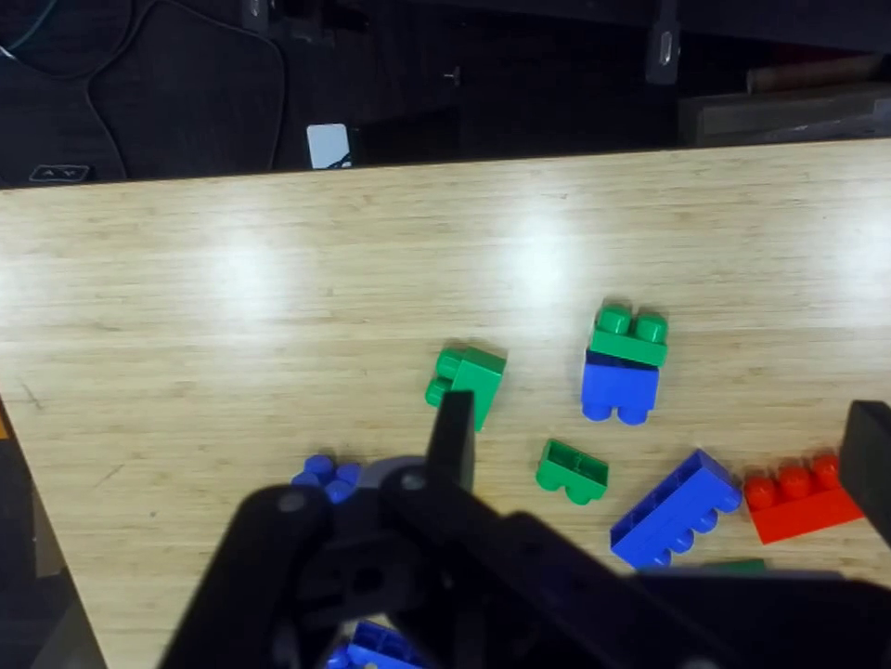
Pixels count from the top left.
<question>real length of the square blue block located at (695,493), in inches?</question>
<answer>5.2 inches or so.</answer>
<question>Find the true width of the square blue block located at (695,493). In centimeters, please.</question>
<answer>It's about 5.9 centimeters across.</answer>
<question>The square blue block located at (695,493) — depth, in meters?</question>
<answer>Maybe 0.625 meters.</answer>
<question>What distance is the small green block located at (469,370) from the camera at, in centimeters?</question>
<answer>I'd estimate 59.4 centimeters.</answer>
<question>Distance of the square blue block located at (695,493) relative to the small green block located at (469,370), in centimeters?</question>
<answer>roughly 23.7 centimeters</answer>
